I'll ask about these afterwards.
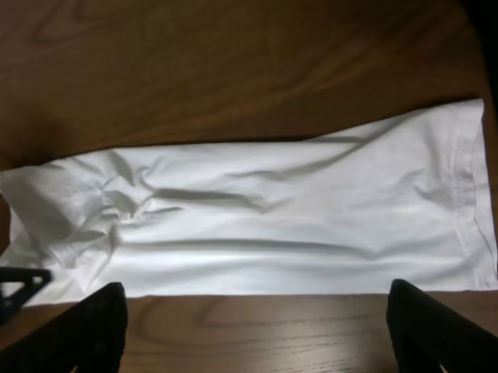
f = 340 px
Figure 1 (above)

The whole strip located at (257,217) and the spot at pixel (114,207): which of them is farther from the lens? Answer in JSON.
{"value": "spot at pixel (114,207)"}

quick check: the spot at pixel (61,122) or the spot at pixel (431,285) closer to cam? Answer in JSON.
{"value": "spot at pixel (431,285)"}

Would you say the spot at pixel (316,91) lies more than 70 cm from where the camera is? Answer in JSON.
{"value": false}

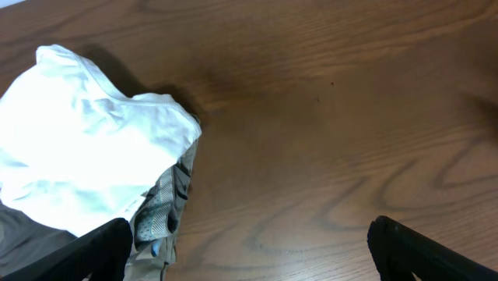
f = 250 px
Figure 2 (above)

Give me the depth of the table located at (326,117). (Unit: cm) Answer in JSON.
{"value_cm": 41.8}

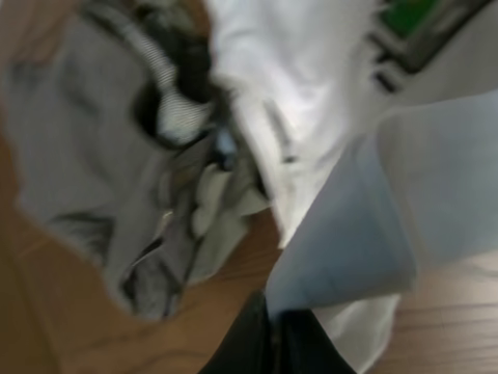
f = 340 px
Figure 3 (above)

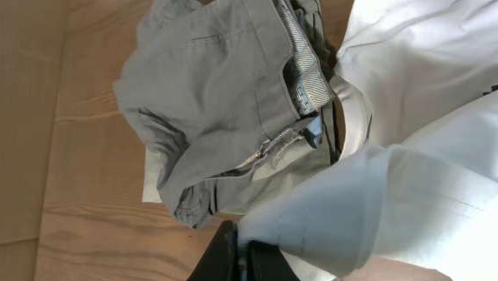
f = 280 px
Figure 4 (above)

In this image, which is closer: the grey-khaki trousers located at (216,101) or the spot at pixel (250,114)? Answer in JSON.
{"value": "spot at pixel (250,114)"}

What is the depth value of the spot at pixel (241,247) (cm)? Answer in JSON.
{"value_cm": 8.0}

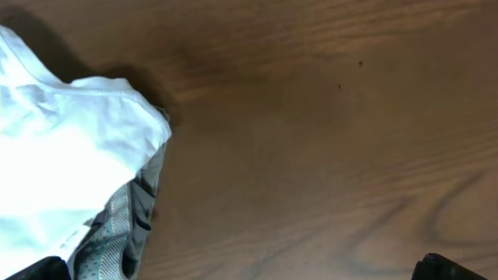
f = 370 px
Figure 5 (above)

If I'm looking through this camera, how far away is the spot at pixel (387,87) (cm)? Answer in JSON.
{"value_cm": 42.5}

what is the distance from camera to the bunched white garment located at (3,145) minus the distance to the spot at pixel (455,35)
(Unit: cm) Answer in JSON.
{"value_cm": -12.6}

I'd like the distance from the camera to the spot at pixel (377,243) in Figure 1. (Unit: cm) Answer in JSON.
{"value_cm": 34.8}

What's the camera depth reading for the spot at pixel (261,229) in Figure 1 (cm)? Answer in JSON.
{"value_cm": 39.3}

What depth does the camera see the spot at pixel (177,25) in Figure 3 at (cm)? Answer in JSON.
{"value_cm": 33.4}

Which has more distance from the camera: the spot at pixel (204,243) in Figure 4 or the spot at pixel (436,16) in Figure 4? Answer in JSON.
{"value": "spot at pixel (204,243) in Figure 4"}

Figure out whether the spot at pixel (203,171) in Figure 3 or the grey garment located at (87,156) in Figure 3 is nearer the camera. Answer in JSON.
{"value": "spot at pixel (203,171) in Figure 3"}

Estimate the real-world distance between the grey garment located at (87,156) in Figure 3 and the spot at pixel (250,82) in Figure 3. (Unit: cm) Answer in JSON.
{"value_cm": 19.1}

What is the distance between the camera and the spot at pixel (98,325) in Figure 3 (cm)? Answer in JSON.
{"value_cm": 54.7}

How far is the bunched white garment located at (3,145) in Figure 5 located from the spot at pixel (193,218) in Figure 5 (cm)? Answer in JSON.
{"value_cm": 19.4}

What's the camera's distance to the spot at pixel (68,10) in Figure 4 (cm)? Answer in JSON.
{"value_cm": 65.6}

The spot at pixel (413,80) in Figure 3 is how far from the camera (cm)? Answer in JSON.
{"value_cm": 22.9}

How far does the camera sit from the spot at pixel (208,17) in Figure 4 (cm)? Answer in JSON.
{"value_cm": 35.4}

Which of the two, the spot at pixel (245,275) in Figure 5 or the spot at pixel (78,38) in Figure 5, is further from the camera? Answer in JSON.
{"value": "spot at pixel (78,38) in Figure 5"}

